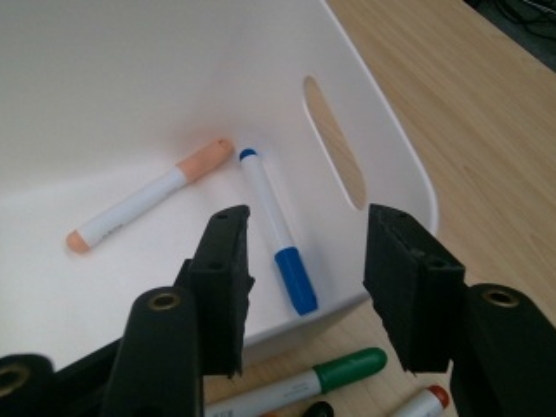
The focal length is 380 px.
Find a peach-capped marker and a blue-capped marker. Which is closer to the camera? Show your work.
Peach-capped marker: pixel (205, 160), depth ≈ 28.1 cm
Blue-capped marker: pixel (287, 258), depth ≈ 24.9 cm
Depths: 24.9 < 28.1
Closer to the camera: blue-capped marker
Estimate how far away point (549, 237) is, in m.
0.300
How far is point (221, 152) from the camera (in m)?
0.284
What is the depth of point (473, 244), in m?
0.290
